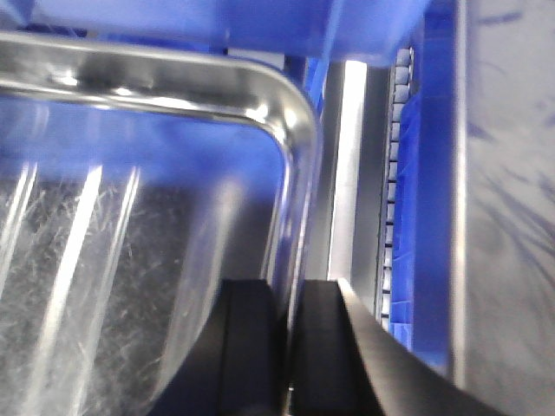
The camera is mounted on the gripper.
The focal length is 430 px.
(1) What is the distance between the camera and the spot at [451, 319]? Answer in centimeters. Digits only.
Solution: 14.0
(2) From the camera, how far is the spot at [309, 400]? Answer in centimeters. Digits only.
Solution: 7.3
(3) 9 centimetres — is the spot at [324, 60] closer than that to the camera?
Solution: no
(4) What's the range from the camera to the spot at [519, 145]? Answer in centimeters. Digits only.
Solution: 13.0
